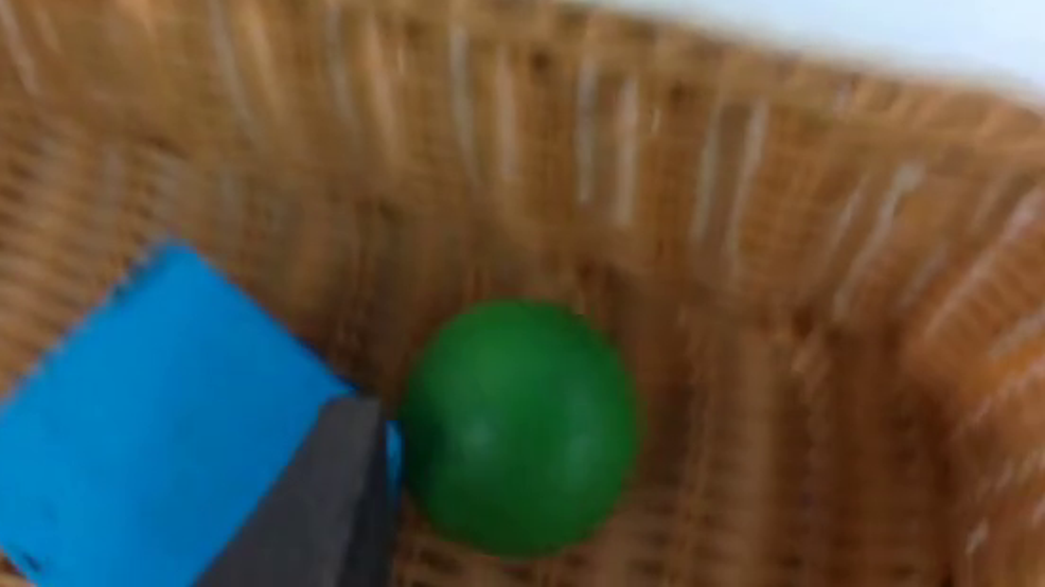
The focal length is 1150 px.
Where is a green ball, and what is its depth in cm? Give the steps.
Location: (521, 408)
Edges: (473, 546), (565, 310)
Span in pixels = √((565 − 473)² + (546 − 310)²) = 253 px
True span ≈ 4.3 cm
Distance from the camera = focal length × true span ÷ span in pixels = 1150 × 4.3 ÷ 253 = 19.5 cm
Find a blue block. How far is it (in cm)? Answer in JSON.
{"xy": [122, 464], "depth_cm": 17.3}
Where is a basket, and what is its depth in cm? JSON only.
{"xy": [88, 71], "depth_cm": 24.9}
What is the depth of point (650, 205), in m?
0.23
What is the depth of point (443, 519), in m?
0.20
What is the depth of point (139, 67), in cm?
24.4
